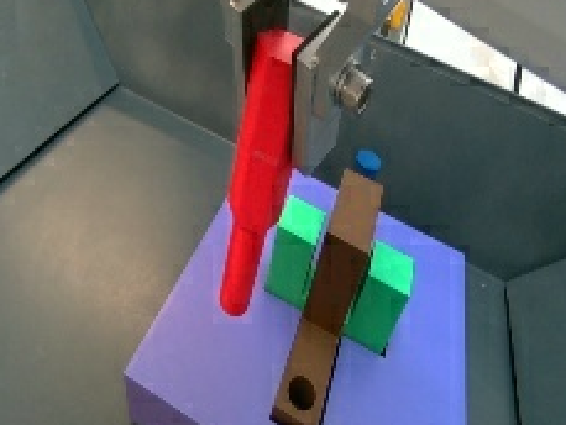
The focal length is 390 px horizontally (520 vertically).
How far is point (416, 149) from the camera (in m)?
0.441
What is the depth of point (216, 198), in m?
0.447
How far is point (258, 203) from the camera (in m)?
0.155
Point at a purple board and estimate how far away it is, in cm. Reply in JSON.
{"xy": [203, 381], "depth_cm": 26.3}
